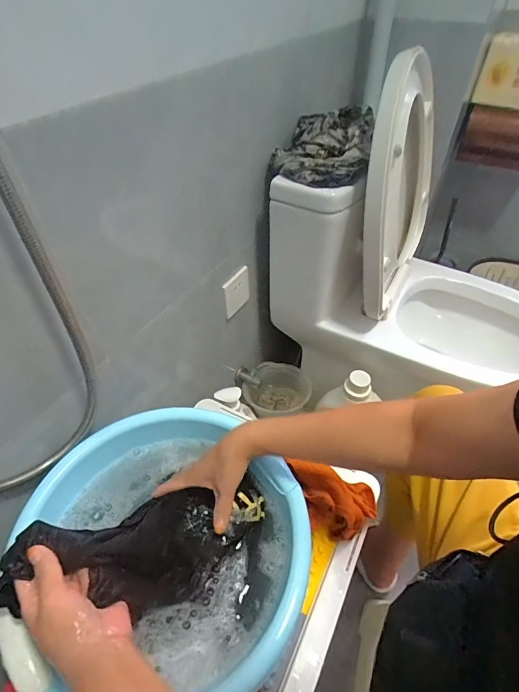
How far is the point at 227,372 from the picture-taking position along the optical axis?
99.6 cm

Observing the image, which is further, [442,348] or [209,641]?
[442,348]

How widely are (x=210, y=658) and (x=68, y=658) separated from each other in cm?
17.1

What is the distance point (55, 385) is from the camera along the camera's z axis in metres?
0.49

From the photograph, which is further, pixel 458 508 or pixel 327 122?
pixel 327 122

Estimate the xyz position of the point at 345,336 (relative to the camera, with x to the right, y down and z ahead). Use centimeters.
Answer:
(19.2, -2.1, 83.6)

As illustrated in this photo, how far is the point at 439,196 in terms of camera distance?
3.700 feet

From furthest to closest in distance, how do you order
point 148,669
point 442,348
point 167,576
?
point 442,348
point 167,576
point 148,669

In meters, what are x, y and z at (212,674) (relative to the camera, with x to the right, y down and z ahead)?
(-0.049, 0.342, 0.388)

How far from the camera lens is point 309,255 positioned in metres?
0.77

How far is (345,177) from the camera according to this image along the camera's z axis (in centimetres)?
64.3

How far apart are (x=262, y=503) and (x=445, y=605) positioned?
0.24 meters

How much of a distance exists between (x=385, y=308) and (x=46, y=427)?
679mm

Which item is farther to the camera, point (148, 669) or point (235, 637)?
point (235, 637)

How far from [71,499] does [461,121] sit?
124.2 cm

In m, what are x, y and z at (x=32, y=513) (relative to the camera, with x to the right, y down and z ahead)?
(-0.282, 0.208, 0.464)

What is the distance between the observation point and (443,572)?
0.40 metres

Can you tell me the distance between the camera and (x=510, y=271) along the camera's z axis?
1229mm

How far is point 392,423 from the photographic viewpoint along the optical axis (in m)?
0.39

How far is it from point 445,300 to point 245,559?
82.4 centimetres

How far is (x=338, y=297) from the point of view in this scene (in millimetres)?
841

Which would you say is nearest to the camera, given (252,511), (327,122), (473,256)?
(252,511)

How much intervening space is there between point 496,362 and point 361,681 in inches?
28.71
